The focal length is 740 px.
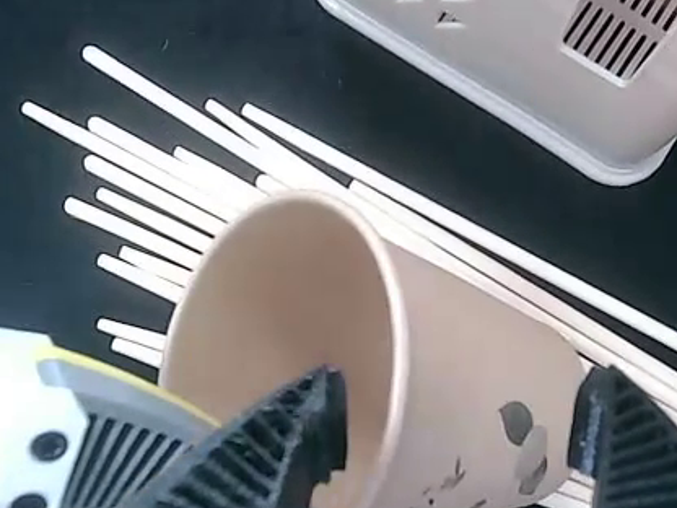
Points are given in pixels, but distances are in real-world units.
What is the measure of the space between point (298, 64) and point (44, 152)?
91 mm

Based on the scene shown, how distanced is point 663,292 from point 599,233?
0.094 feet

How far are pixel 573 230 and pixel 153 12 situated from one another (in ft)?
0.542

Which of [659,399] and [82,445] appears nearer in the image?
[82,445]

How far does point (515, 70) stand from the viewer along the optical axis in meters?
0.232

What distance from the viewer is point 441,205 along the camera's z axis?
249 mm

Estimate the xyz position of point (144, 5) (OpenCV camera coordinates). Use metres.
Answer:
(-0.068, -0.087, 0.272)

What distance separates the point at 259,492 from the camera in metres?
0.092

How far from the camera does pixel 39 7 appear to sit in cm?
27.3

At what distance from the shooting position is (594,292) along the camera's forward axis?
24.0 cm

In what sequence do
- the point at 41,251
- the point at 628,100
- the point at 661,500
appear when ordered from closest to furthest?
the point at 661,500, the point at 628,100, the point at 41,251

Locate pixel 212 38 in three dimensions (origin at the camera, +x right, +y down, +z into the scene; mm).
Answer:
(-44, -75, 268)

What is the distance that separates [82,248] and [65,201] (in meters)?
0.017

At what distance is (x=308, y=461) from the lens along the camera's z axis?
10.6cm

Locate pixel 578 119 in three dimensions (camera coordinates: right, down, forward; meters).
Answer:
(0.077, -0.043, 0.235)

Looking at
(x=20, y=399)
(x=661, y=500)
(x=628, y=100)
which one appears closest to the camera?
(x=661, y=500)

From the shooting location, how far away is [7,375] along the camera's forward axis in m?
0.123

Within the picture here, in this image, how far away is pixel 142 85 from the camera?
261 mm

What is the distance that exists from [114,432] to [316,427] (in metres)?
0.044

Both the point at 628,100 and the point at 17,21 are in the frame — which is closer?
the point at 628,100

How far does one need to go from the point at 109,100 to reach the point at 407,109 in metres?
0.102

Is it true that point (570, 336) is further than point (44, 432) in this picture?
Yes

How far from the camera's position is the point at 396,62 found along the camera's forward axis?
10.35 inches
